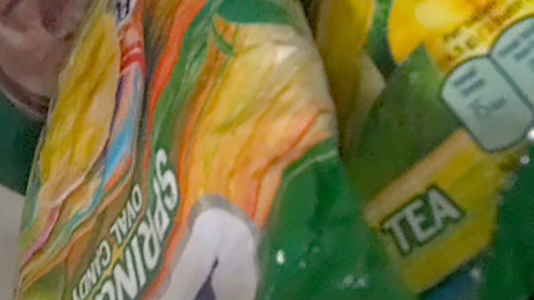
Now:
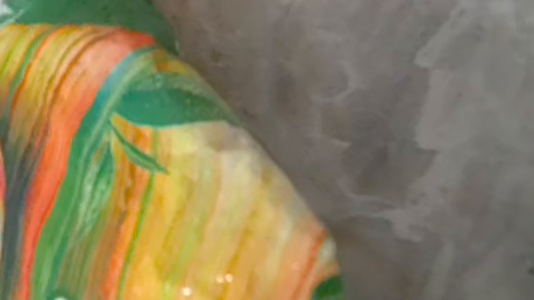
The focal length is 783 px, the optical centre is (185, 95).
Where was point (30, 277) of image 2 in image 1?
moved
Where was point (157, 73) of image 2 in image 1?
moved
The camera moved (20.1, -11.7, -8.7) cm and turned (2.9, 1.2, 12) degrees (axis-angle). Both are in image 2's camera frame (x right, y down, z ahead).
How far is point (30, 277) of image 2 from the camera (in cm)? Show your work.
Same point in image 1: it moved, so can't triangulate
Depth ≈ 11.2 cm
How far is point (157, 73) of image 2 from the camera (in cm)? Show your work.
Same point in image 1: it moved, so can't triangulate
Depth ≈ 10.8 cm
